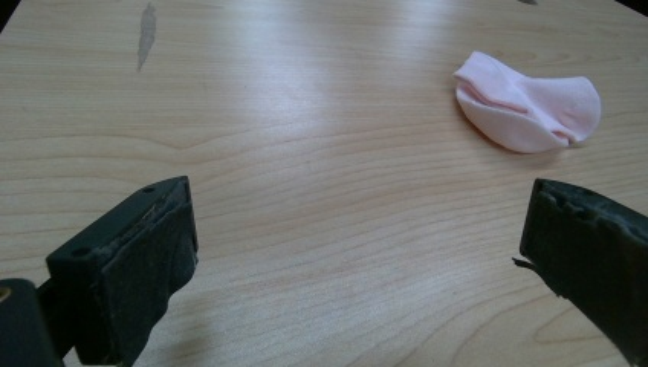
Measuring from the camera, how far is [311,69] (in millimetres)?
223

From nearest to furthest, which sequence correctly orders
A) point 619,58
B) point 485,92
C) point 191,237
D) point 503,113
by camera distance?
point 191,237
point 503,113
point 485,92
point 619,58

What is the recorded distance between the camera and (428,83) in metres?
0.243

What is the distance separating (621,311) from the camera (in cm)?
6.3

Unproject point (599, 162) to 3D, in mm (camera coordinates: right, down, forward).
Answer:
(182, -14, 217)

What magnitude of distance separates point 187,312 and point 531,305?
0.132 metres

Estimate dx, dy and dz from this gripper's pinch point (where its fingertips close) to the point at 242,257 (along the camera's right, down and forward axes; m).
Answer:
(-0.040, 0.026, 0.012)

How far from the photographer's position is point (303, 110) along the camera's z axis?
0.625 feet

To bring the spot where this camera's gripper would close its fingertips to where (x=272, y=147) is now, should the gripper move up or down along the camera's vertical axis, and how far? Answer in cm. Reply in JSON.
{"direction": "up", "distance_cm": 2.0}

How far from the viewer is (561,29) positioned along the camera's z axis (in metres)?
0.404

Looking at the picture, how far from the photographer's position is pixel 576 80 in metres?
0.226

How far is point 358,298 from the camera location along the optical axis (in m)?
0.122

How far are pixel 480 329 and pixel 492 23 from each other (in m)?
0.359

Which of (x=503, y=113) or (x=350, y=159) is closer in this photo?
(x=350, y=159)

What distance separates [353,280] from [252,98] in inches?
4.64

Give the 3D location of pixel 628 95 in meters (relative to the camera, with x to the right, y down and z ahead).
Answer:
(0.281, -0.081, 0.304)

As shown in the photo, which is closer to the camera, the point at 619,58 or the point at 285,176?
the point at 285,176

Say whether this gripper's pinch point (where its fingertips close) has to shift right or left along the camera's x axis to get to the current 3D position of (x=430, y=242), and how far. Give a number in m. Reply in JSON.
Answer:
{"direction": "right", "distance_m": 0.037}

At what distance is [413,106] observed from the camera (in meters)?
0.217

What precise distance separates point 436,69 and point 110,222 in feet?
0.835

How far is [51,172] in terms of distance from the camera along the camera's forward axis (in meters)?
0.132

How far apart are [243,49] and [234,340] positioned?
0.184m

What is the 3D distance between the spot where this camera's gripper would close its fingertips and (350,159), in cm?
6.1

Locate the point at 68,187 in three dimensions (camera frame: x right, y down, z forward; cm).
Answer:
(-10.0, 0.1, 12.8)

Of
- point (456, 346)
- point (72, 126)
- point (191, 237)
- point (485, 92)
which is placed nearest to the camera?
point (191, 237)

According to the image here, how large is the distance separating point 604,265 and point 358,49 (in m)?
0.227
